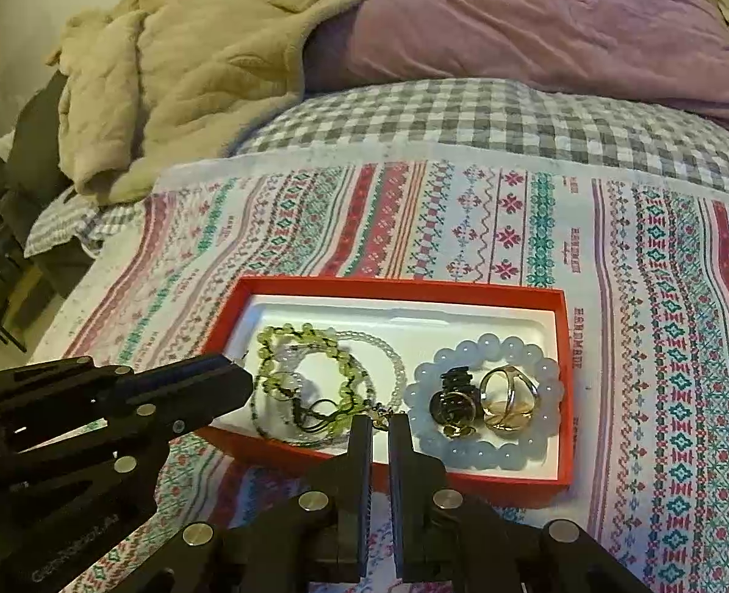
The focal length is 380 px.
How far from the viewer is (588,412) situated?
0.573 feet

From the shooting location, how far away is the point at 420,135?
0.344 metres

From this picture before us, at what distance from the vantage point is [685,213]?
8.63 inches

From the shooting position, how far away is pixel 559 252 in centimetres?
24.6

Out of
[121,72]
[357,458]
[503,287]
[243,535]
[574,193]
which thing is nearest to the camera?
[243,535]

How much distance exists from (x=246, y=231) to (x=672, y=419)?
0.375 metres

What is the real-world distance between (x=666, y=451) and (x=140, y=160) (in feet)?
2.523

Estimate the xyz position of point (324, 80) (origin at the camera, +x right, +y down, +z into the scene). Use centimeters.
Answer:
(-6.9, -35.6, 54.5)

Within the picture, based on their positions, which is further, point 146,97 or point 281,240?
point 146,97

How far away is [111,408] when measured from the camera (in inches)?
4.14

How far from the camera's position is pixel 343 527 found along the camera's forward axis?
0.223 feet

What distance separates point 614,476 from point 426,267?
0.175 meters

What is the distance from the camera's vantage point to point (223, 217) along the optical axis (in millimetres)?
371

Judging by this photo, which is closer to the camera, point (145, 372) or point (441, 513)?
point (441, 513)

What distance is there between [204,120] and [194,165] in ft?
0.616

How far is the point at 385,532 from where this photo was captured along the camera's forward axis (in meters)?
0.157

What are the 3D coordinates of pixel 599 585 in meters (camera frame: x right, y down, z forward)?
(0.042, 0.051, 0.042)

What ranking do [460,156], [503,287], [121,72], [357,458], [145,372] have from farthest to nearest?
[121,72] → [460,156] → [503,287] → [145,372] → [357,458]

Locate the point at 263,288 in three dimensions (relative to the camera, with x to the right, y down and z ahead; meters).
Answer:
(-0.060, -0.005, 0.217)

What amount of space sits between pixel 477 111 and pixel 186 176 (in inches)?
13.88

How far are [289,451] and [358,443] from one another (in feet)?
0.192

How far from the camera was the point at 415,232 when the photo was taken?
270 millimetres
